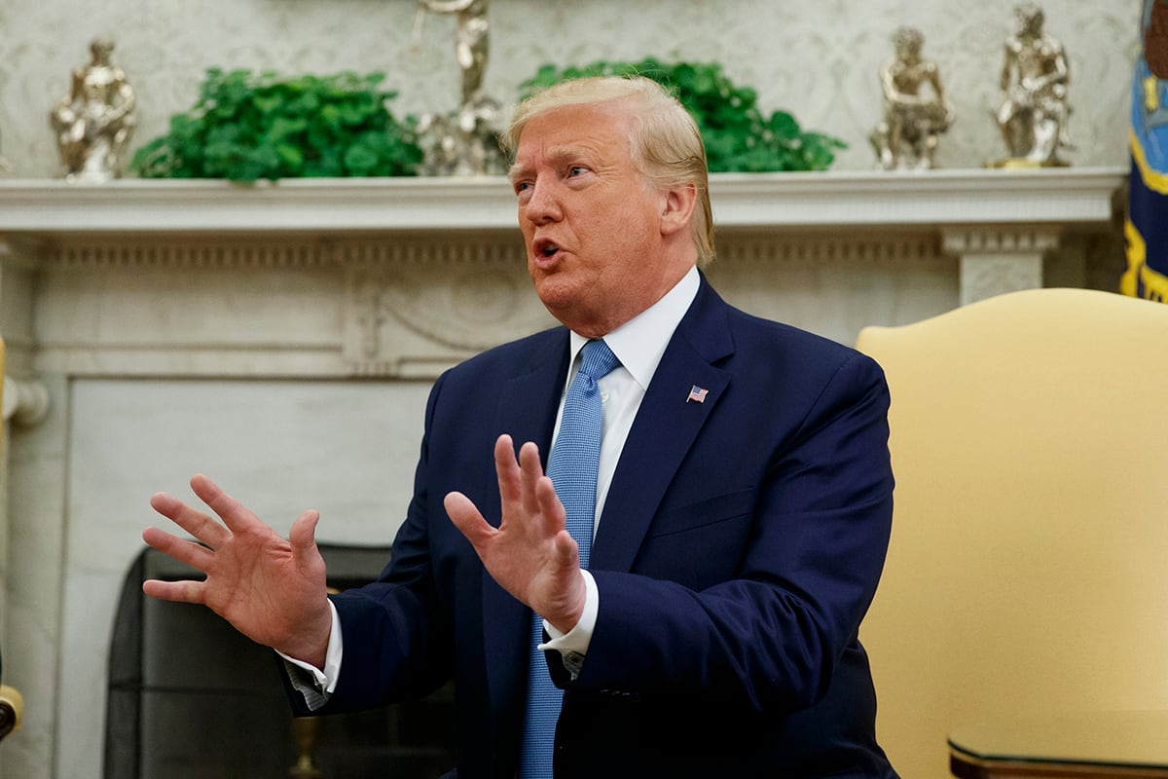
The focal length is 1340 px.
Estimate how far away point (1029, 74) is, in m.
3.182
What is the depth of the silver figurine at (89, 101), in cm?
343.8
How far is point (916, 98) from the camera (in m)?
3.236
